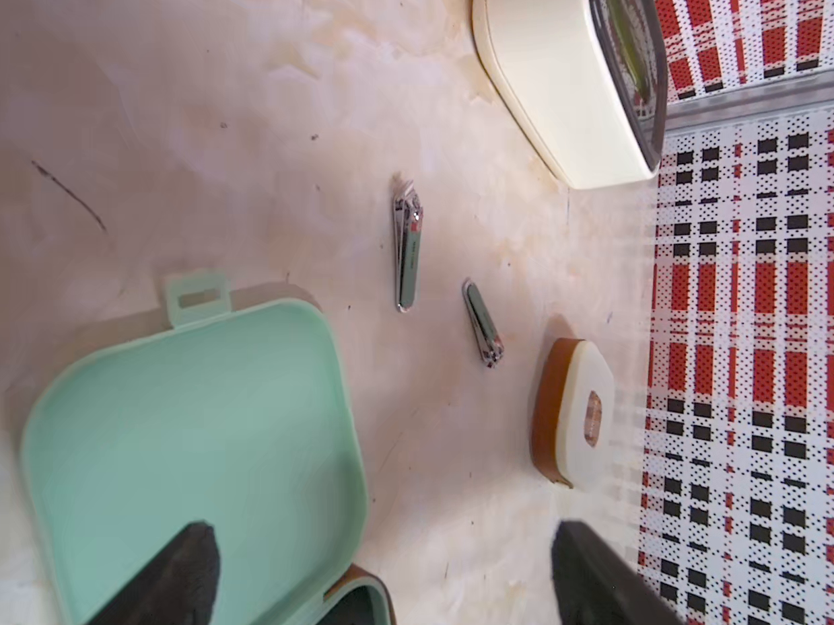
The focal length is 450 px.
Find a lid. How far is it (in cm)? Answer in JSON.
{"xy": [194, 424], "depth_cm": 14.9}
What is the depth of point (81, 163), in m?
0.12
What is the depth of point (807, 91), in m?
0.62
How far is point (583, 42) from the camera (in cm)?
24.2
